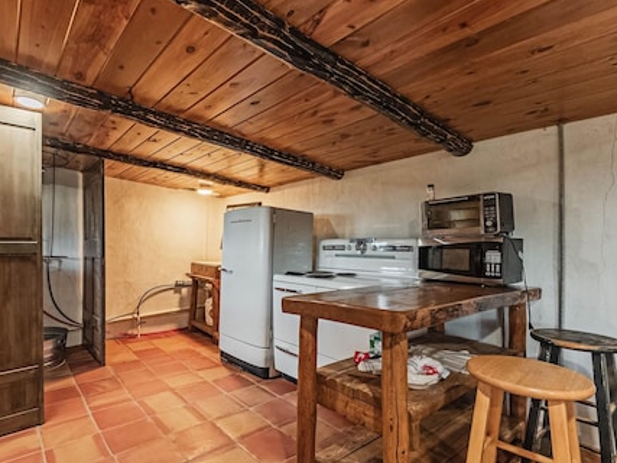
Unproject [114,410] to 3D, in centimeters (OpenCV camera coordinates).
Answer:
(-141, 130, 209)

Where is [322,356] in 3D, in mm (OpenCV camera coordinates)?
(88, 1017, 2602)

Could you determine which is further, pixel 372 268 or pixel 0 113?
pixel 372 268

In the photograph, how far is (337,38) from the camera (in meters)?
1.43

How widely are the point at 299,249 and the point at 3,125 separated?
2.47 m

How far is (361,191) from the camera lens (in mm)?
3415

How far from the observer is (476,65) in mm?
1682

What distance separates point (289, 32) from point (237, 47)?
9.8 inches

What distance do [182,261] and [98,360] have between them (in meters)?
1.86

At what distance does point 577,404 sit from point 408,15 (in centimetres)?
245

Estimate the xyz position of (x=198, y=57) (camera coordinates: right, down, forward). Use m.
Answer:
(-0.52, -0.79, 1.48)

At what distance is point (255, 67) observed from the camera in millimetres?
1584

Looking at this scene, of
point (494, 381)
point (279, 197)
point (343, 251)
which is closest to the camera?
point (494, 381)

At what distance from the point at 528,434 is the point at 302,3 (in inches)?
85.9

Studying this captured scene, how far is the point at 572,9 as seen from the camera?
134 centimetres

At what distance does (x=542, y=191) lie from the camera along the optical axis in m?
2.47

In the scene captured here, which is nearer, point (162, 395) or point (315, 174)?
point (162, 395)

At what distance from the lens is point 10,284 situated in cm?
176

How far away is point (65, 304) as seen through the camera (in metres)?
3.33

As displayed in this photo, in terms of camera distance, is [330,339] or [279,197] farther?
[279,197]

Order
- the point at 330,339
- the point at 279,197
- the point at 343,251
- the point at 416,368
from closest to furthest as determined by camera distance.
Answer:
the point at 416,368, the point at 330,339, the point at 343,251, the point at 279,197

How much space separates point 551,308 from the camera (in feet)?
7.80

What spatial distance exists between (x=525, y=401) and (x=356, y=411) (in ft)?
4.65
